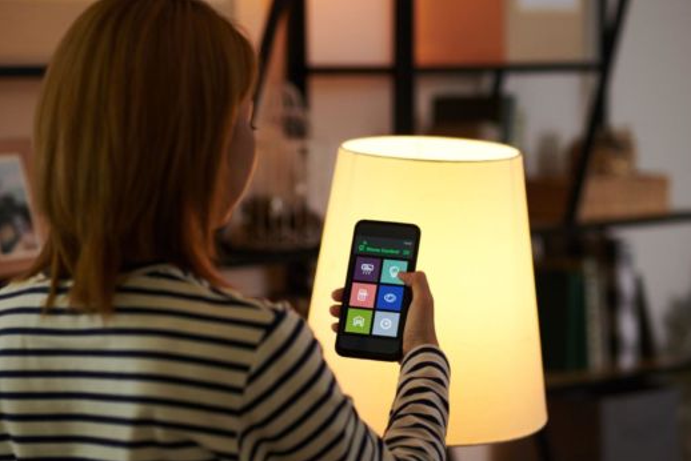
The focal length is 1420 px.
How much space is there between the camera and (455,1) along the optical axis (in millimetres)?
3249

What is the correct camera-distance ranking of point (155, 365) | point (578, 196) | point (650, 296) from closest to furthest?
1. point (155, 365)
2. point (578, 196)
3. point (650, 296)

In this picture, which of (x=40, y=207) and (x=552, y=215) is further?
(x=552, y=215)

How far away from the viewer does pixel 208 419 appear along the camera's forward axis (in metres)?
1.21

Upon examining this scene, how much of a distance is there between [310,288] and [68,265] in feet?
6.11

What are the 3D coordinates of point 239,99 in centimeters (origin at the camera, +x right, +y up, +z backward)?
(-10, 12, -128)

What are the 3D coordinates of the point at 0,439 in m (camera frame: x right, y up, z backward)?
(-0.32, -0.19, -1.32)

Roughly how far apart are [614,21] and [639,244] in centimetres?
80

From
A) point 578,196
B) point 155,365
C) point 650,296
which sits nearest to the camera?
point 155,365

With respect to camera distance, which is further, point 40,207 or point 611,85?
point 611,85

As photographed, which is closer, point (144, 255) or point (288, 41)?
point (144, 255)

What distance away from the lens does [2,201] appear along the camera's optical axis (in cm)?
245

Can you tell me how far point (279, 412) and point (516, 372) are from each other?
1.98 feet

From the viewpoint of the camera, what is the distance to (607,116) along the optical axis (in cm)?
383

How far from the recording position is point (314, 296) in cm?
181

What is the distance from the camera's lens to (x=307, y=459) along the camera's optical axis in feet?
4.02

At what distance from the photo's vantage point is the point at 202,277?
1.28 m

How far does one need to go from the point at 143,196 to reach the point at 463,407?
0.64 meters

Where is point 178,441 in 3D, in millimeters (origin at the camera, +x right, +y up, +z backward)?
(-144, -181, -1217)

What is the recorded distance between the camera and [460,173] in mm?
1708

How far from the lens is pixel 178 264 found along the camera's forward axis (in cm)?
127

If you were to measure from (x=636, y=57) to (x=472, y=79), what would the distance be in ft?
2.04

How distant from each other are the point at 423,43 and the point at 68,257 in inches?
83.5
